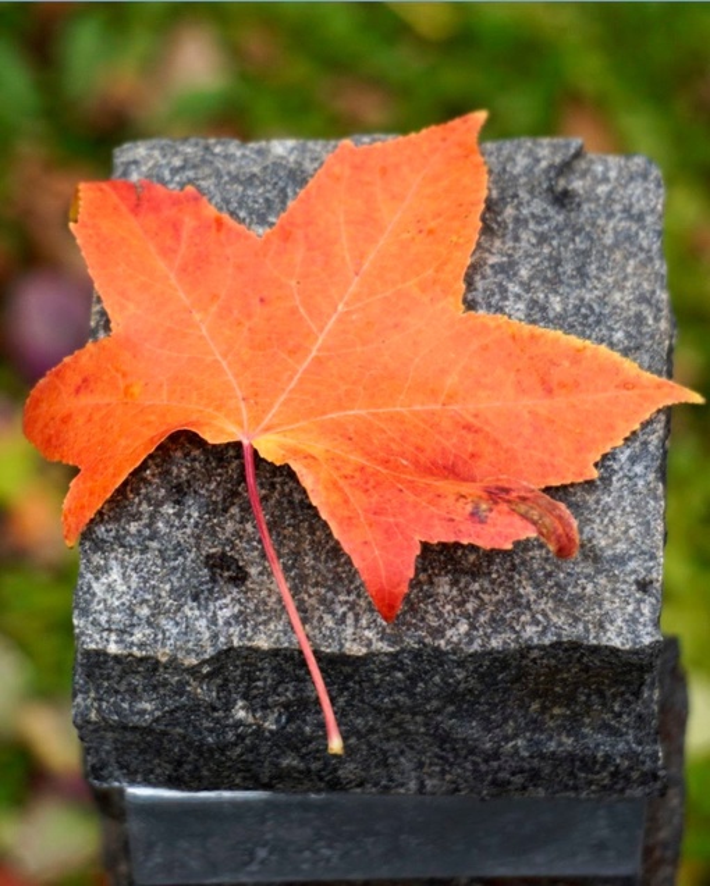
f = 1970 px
How far is the leaf stem near column 290, row 607 from me, looking through this camera?
[a] 37.5 cm
[b] 21.9 cm
Answer:
a
How far is the granite block near column 464, row 612 from where the picture was taken?
[a] 38.6 cm
[b] 23.0 cm
Answer:
a
depth of the surface at column 486, row 675
[a] 18.3 cm
[b] 38.8 cm
Answer:
b
What depth would a depth sensor at the camera report for the surface at column 574, row 196?
[a] 44.2 cm
[b] 21.4 cm
Answer:
a
Compute the depth of the maple leaf near column 337, row 359 in camera coordinates.
[a] 18.2 cm
[b] 39.3 cm
[c] 85.0 cm
Answer:
b
